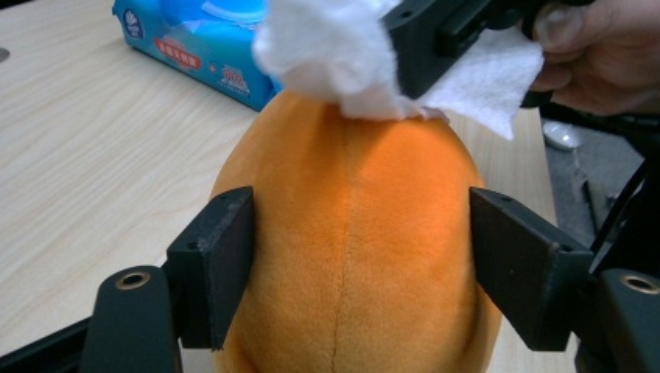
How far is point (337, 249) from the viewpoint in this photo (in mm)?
75

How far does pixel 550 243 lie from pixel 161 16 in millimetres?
333

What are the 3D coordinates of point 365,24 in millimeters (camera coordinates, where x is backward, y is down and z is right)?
(-68, -33, 7)

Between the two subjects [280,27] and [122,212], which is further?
[122,212]

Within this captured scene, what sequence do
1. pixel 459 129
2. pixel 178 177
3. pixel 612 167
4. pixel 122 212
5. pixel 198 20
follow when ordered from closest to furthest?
pixel 122 212, pixel 178 177, pixel 198 20, pixel 459 129, pixel 612 167

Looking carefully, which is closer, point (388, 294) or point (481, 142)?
point (388, 294)

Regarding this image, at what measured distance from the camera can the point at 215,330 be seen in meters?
0.066

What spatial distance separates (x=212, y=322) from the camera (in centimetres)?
6.5

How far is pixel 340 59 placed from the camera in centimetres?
7.0

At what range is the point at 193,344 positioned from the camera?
0.066 meters

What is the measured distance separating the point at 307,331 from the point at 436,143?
0.184 feet

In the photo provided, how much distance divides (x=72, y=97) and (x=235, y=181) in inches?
10.99

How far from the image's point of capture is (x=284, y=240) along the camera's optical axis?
81 millimetres

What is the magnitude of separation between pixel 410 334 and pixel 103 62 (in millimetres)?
381

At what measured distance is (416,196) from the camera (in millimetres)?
80

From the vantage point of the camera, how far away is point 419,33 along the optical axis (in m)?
0.084

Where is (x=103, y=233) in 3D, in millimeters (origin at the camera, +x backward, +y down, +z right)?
(-198, 28, -134)
